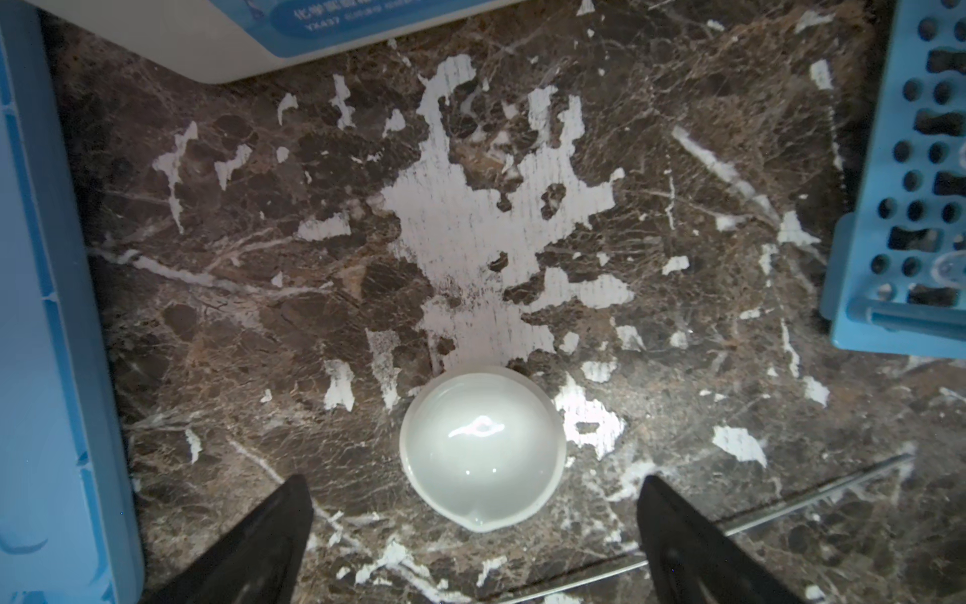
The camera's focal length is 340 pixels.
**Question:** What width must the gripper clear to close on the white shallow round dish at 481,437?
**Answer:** 6.5 cm

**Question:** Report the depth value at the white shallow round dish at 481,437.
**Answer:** 14.1 cm

